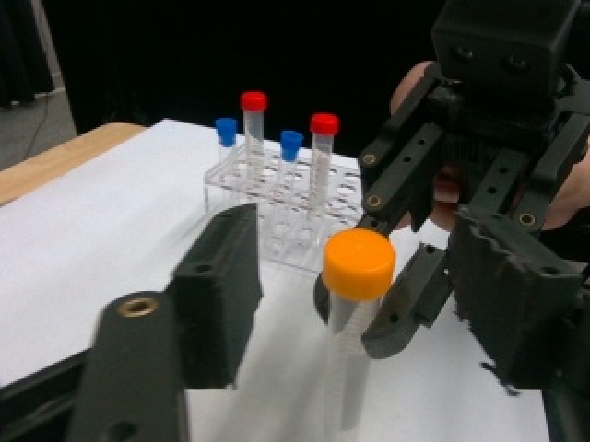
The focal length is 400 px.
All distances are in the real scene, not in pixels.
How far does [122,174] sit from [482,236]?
0.465 meters

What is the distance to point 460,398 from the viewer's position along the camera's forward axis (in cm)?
25.9

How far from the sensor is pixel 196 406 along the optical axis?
9.71 inches

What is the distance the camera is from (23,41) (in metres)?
2.108

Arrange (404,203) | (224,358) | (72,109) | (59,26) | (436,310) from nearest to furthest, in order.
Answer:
(224,358)
(436,310)
(404,203)
(59,26)
(72,109)

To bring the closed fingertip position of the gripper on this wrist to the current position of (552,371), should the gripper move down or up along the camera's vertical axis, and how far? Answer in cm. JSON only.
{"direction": "down", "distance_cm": 2.1}

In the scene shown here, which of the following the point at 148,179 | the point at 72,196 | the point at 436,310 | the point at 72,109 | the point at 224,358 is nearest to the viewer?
the point at 224,358

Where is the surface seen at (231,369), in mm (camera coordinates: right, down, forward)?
(-13, 32, 86)

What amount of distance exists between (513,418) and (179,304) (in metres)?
0.261

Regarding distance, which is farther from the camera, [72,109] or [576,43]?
[72,109]

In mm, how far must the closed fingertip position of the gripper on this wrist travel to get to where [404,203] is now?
67

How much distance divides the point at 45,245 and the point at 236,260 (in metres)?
0.347

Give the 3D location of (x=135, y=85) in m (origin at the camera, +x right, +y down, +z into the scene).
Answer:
(-0.548, -0.467, 1.404)

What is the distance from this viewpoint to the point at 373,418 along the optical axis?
0.245m

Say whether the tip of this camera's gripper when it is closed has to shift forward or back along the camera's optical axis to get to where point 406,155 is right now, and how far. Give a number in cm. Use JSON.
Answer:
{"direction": "forward", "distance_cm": 5.7}

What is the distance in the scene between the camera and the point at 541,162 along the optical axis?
141mm

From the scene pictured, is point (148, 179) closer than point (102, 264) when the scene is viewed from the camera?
No

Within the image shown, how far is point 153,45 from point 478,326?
1.380 metres

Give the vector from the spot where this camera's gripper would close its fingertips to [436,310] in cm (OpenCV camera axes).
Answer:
(3.1, 2.4, 2.2)

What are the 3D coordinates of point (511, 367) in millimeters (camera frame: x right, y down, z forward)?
(41, 28, 73)

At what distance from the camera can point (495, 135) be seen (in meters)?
0.161

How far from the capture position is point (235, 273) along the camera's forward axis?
0.086 metres

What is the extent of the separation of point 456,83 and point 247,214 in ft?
0.420

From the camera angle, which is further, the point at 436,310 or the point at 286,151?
the point at 286,151

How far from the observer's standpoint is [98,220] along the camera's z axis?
1.311ft

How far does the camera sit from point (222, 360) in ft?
0.276

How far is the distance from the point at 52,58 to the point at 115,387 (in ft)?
9.318
